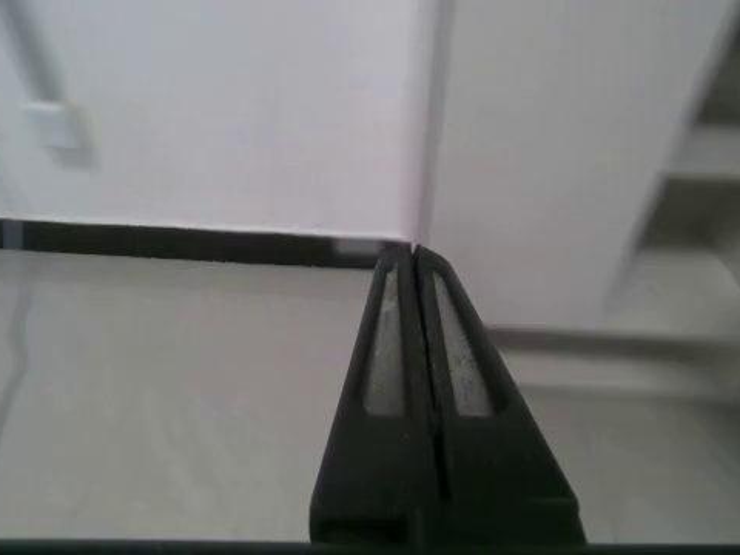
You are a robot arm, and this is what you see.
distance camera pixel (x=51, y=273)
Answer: 891 millimetres
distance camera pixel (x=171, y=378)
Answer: 749 millimetres
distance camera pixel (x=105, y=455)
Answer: 663 millimetres
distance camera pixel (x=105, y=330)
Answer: 808 millimetres
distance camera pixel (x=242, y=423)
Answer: 700 millimetres
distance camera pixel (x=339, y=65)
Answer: 711 millimetres
